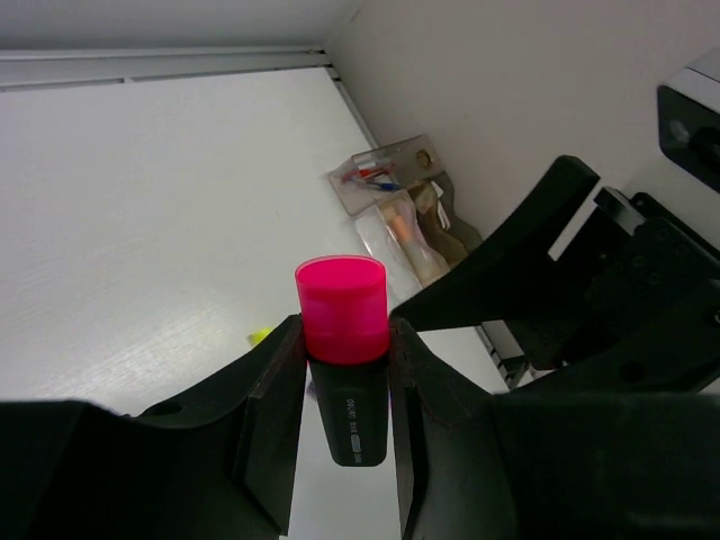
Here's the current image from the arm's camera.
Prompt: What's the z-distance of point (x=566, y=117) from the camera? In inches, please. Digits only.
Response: 26.7

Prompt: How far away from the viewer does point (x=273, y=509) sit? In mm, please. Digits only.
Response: 86

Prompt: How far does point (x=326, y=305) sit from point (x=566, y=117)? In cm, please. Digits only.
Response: 68.8

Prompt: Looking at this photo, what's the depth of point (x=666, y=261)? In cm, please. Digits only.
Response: 17.9

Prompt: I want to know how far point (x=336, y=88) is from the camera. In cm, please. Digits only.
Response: 81.1

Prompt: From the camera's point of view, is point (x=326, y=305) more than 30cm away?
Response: No

